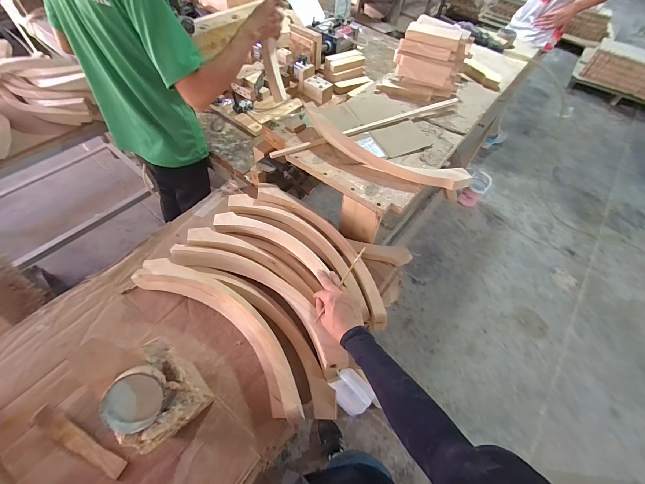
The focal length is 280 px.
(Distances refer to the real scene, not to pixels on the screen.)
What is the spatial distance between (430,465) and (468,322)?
1319 millimetres

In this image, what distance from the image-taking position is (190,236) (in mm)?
734

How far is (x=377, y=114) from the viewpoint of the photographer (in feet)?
2.869

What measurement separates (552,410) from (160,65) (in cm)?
198.0

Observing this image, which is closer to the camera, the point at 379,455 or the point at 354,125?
the point at 354,125

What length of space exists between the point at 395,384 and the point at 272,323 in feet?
1.089

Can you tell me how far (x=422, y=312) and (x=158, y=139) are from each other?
1454mm

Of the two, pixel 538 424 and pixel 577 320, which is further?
pixel 577 320

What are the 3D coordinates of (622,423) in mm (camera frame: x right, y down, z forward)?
(1364, 825, 1285)

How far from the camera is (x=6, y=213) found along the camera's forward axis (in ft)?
5.461

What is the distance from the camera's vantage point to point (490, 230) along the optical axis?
1.752 meters

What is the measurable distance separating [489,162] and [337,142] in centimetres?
176.9

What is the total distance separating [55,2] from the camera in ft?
2.260

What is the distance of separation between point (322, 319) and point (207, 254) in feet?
1.178

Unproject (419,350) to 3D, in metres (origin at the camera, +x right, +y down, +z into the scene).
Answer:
(0.487, 0.544, 1.420)

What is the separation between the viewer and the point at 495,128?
2.046m

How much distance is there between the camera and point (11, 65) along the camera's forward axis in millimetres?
1144

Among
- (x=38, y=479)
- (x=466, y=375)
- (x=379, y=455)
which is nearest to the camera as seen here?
(x=38, y=479)

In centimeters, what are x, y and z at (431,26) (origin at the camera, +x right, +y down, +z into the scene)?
(33.9, -66.7, 87.6)

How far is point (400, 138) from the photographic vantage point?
830mm

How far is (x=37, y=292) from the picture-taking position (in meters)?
1.365

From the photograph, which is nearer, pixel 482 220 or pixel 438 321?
pixel 438 321

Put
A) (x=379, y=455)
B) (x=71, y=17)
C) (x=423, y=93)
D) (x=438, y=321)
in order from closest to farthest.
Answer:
(x=71, y=17) < (x=423, y=93) < (x=379, y=455) < (x=438, y=321)
